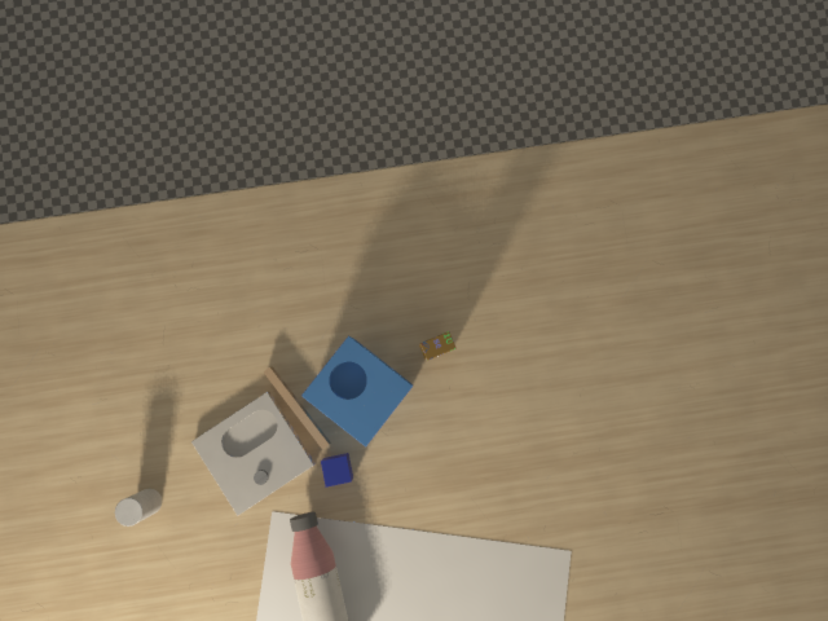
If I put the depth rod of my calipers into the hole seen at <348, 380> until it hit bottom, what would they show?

1.8 centimeters.

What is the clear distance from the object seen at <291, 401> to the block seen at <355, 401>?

1.8 centimeters.

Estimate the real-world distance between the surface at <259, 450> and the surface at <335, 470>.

9.3 centimeters.

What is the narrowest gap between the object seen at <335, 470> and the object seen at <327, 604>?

3.1 centimeters.

